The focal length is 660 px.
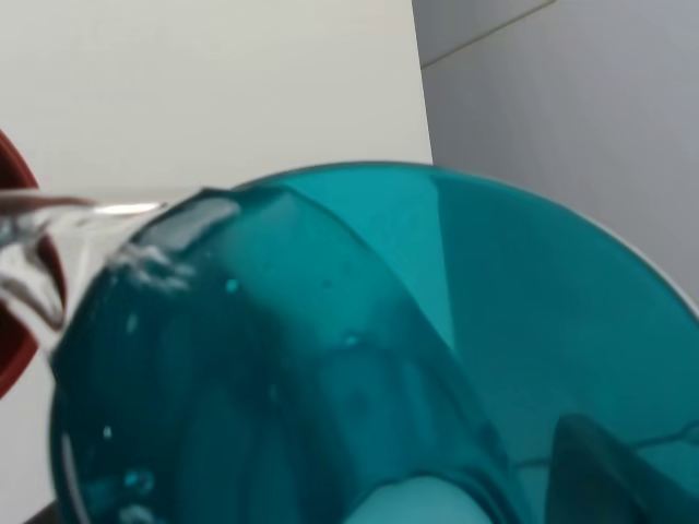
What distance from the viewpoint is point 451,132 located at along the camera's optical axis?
2.039ft

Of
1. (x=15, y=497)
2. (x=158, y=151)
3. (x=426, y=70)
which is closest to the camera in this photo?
(x=15, y=497)

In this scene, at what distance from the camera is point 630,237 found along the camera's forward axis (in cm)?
51.0

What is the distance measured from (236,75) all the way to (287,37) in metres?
0.056

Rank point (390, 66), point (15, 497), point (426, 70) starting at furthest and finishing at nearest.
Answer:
1. point (426, 70)
2. point (390, 66)
3. point (15, 497)

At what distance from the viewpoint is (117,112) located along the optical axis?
0.275 meters

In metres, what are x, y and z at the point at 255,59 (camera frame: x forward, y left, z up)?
(0.347, 0.050, 0.106)

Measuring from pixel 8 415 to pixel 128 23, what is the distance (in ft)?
0.563

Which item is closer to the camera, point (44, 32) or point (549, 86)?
point (44, 32)

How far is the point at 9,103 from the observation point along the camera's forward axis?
0.240 m

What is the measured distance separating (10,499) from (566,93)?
0.497m

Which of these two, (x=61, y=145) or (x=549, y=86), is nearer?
(x=61, y=145)

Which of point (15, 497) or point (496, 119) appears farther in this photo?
point (496, 119)

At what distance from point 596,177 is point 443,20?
226 millimetres

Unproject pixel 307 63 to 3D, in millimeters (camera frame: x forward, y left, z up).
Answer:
(380, 25, 114)

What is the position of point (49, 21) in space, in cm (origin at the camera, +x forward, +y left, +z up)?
(26.2, 11.8, 9.5)

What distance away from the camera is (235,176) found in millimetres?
314

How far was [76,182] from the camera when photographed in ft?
0.831

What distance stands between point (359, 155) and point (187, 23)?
0.125 metres

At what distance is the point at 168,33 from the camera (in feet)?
1.009

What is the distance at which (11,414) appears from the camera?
21.5cm

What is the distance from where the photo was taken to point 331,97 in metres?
0.389

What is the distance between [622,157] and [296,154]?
0.962 ft
